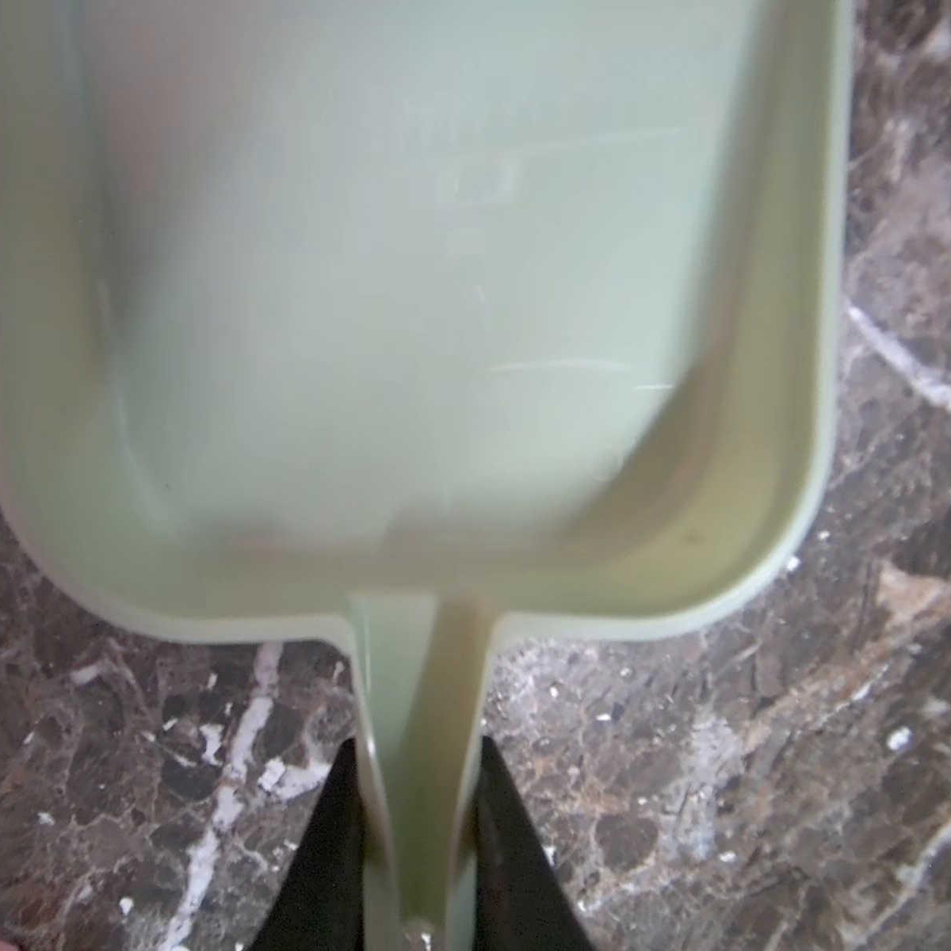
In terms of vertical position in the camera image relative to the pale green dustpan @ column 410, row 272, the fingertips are further down.
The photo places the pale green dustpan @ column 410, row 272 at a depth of 3.7 inches.
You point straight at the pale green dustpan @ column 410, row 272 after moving 0.0 inches left and 2.9 inches up.
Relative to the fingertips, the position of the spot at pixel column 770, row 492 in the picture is higher.
